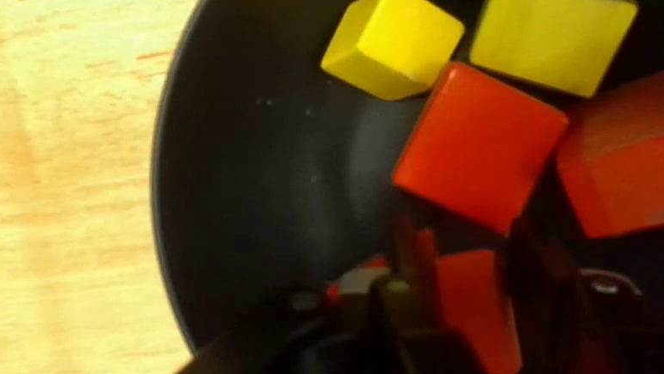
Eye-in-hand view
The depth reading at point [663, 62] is 177mm.
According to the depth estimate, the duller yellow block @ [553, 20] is 160mm from the camera.
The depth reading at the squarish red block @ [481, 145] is 161mm.
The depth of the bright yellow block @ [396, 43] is 163mm.
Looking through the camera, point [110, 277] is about 227mm away.
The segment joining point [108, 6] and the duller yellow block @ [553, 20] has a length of 141mm.
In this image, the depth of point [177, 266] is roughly 152mm.
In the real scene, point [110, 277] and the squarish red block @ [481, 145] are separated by 141mm, point to point.
